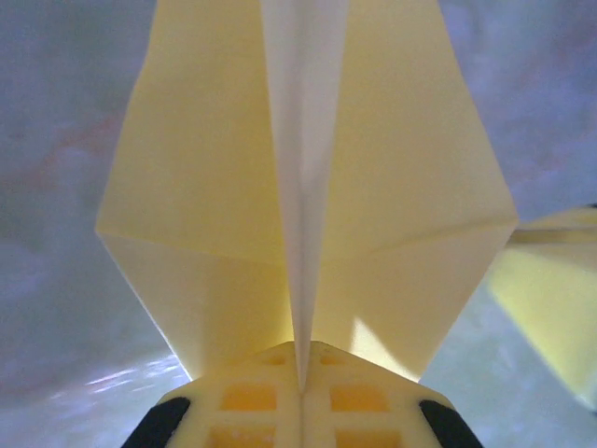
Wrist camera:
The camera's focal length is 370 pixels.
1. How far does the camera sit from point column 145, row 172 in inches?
3.7 inches
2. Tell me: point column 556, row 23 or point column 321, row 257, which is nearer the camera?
point column 321, row 257
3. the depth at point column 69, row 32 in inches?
3.4 inches
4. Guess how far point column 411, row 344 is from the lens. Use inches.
4.4 inches
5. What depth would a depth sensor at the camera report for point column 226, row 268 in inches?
3.9 inches
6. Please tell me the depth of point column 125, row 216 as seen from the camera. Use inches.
3.7 inches
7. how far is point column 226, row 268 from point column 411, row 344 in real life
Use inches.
2.4 inches
